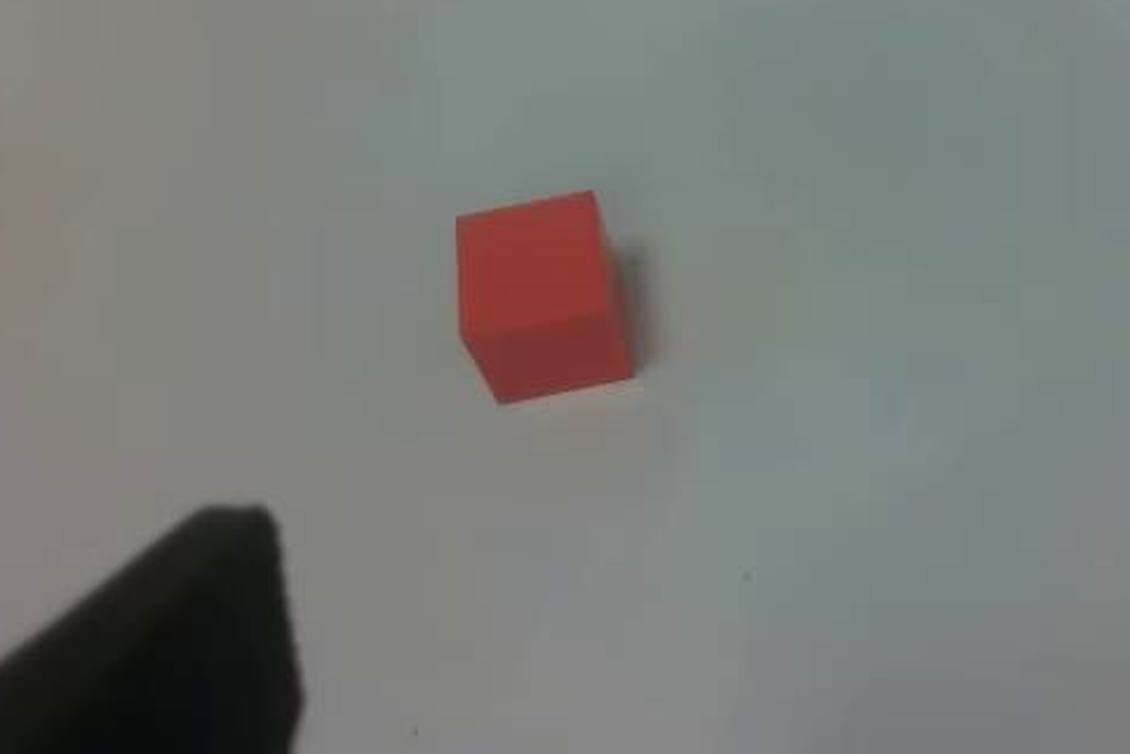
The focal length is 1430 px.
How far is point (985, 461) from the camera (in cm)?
37.8
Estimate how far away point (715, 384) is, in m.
0.40
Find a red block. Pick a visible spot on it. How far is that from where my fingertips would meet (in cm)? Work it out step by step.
Where the fingertips would meet: at (753, 548), depth: about 12.0 cm
Red block: at (539, 278), depth: about 37.5 cm
Forward = object depth - fingertip depth = 37.5 - 12.0 = 25.5 cm
Right of the fingertips: about -5.1 cm
Down from the fingertips: about -0.7 cm
Distance = sqrt(forward^2 + right^2 + down^2) = sqrt(25.5^2 + (-5.1)^2 + (-0.7)^2) = 26.0 cm
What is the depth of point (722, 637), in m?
0.36
